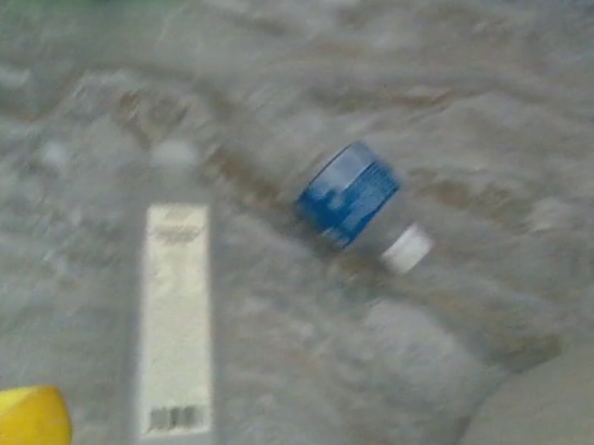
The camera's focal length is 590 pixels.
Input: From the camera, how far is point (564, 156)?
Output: About 523 mm.
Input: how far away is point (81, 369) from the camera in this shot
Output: About 361 mm.
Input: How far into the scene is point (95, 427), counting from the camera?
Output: About 351 mm.
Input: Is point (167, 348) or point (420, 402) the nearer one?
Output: Point (167, 348).
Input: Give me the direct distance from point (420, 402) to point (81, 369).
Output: About 218 mm.
